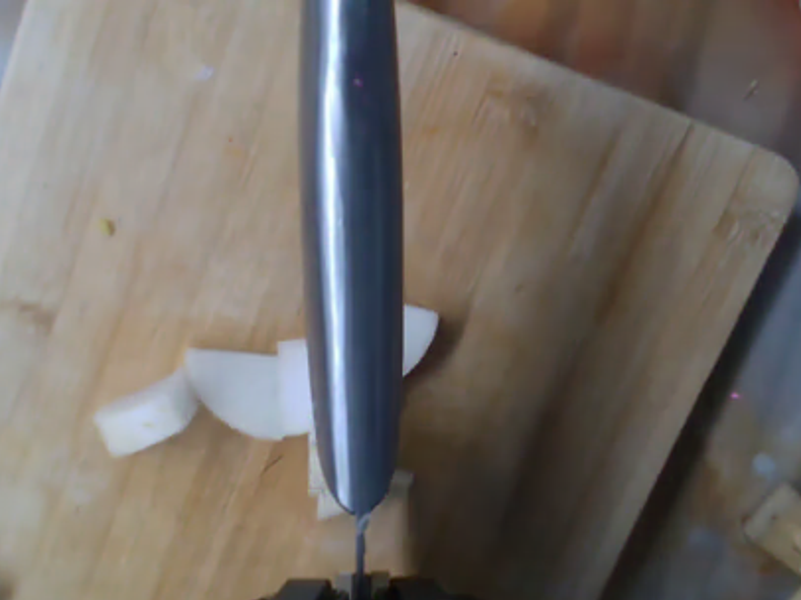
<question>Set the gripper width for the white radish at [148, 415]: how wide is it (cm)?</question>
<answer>Roughly 1.6 centimetres.</answer>
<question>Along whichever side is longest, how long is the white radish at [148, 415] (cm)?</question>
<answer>Roughly 3.1 centimetres.</answer>
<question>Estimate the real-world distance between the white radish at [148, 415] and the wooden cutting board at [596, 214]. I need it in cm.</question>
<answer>Roughly 14.9 centimetres.</answer>
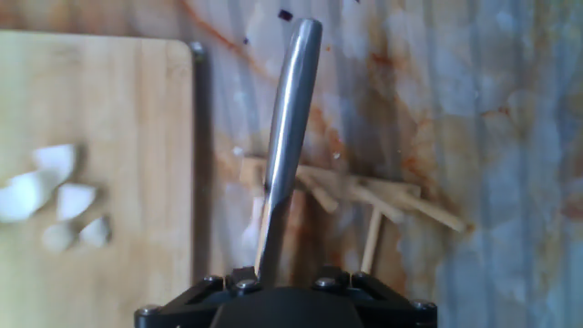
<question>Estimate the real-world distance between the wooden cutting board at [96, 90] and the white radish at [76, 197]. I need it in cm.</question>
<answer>Roughly 8.1 centimetres.</answer>
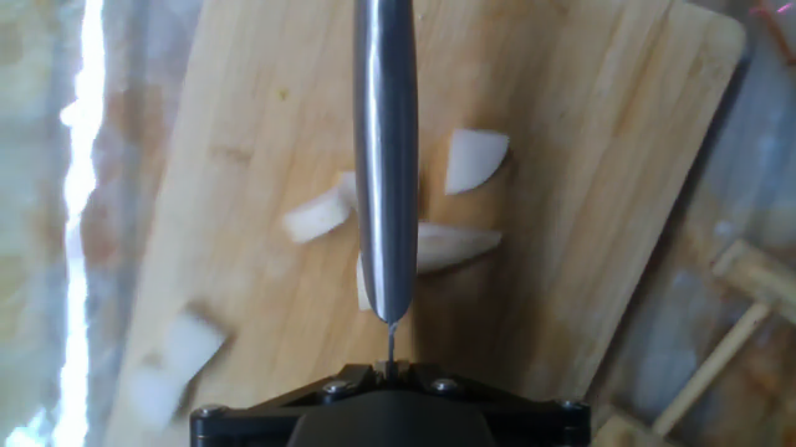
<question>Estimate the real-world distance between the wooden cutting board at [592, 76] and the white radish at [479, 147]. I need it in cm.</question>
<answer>Roughly 6.4 centimetres.</answer>
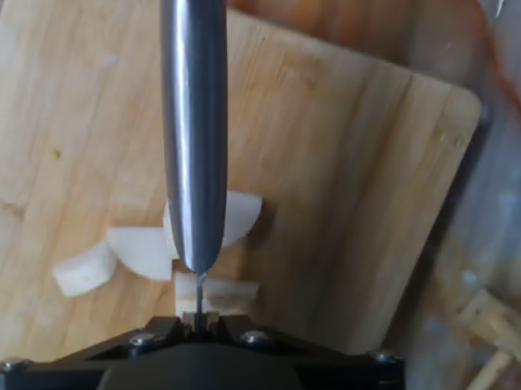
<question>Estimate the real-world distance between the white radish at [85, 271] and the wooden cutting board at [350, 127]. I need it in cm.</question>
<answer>Roughly 14.7 centimetres.</answer>
